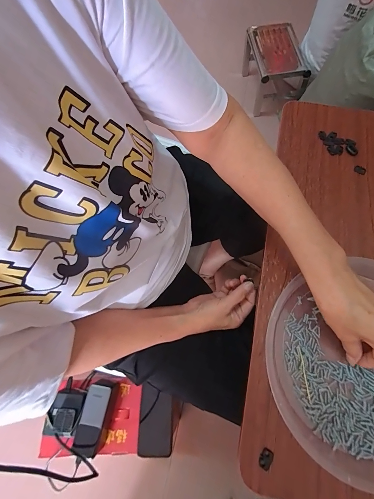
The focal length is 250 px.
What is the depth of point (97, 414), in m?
0.532
